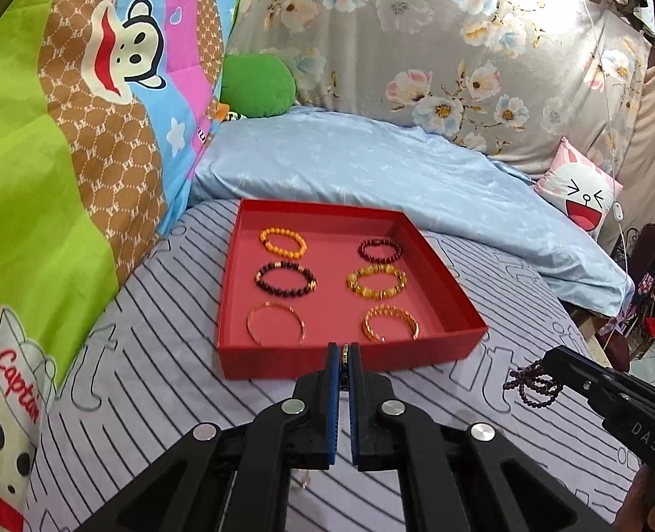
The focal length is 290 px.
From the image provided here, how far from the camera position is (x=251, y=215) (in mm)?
385

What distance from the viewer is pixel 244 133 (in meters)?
0.672

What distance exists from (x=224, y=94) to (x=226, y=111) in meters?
0.098

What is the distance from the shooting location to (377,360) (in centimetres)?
23.0

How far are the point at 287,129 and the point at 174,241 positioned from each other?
22.59 inches

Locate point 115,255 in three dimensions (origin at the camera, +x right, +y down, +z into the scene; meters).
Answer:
(-0.236, -0.014, 0.257)

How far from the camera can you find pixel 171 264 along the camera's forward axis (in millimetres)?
312

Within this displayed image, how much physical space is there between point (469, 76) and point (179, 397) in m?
1.327

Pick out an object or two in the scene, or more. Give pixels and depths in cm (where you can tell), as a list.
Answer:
- strand (533, 384)
- white cartoon cushion (581, 196): 82.0 cm
- green pillow (255, 86): 83.7 cm
- colourful cartoon quilt (62, 182)
- red tray (273, 363): 20.6 cm
- pale blue duvet (389, 168): 63.8 cm

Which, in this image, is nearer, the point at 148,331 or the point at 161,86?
the point at 148,331

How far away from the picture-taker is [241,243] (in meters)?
0.370

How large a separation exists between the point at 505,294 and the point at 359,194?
11.50 inches

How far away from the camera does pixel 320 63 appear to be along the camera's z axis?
3.102 ft

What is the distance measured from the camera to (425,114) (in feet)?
3.488

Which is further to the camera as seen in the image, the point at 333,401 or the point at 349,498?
the point at 349,498

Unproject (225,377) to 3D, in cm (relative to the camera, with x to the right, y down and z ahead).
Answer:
(-8.4, 8.9, 21.2)

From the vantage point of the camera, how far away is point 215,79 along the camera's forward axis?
511 mm

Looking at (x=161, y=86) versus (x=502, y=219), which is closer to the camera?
(x=161, y=86)
